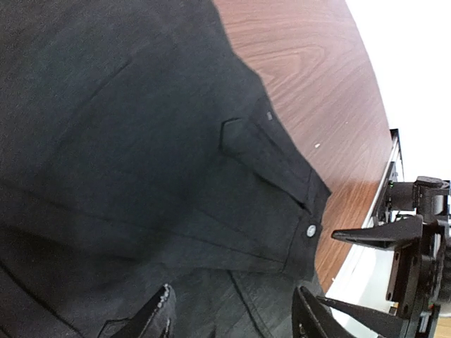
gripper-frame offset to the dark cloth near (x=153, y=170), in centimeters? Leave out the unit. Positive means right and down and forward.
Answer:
(-4.6, -3.6, 5.6)
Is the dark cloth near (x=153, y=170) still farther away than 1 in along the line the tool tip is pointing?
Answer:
yep
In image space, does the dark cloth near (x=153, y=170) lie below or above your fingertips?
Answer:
above
